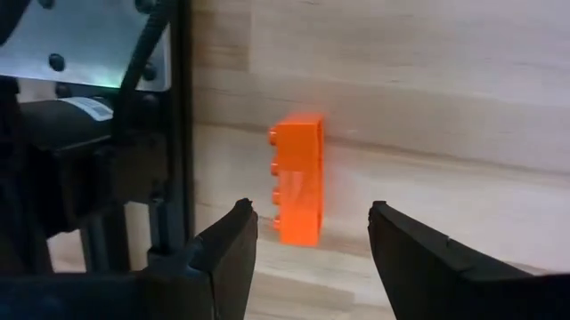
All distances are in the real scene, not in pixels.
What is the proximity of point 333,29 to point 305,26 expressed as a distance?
1.4cm

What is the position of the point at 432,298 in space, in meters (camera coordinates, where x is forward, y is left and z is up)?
(0.066, -0.033, -0.031)

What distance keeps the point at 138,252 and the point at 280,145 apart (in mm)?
149

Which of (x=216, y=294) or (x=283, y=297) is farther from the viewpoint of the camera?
(x=283, y=297)

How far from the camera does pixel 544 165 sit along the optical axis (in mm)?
146

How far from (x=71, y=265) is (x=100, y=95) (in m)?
0.160

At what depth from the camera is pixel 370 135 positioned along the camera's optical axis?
159mm

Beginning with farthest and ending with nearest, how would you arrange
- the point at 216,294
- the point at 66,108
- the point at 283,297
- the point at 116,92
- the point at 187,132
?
1. the point at 283,297
2. the point at 187,132
3. the point at 116,92
4. the point at 66,108
5. the point at 216,294

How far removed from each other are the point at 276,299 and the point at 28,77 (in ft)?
0.677

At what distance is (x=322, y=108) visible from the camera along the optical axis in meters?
0.159

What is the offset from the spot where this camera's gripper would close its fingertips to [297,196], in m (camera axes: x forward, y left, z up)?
(0.034, 0.005, 0.002)

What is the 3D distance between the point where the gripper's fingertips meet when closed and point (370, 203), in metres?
0.073

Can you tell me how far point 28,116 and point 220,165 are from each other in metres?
0.096

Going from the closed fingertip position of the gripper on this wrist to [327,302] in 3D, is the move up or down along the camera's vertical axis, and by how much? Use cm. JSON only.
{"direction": "down", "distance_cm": 7.9}

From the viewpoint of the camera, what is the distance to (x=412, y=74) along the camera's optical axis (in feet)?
0.476

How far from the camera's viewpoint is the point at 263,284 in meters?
0.207

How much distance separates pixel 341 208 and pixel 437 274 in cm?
11.2

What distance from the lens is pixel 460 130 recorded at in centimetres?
14.9

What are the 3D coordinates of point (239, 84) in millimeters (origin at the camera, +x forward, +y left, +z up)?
(165, 28, 45)

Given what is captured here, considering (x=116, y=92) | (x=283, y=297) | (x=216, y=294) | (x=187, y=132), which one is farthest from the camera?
(x=283, y=297)

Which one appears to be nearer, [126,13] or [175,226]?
[126,13]

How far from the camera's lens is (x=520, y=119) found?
0.465ft

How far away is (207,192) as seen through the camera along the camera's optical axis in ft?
0.628

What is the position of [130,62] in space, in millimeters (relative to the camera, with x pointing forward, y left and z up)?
(143, 78, 50)

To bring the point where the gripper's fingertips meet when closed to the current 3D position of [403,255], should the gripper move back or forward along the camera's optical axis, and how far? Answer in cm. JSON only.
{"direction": "back", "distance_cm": 3.1}

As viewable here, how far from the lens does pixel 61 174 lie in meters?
0.103
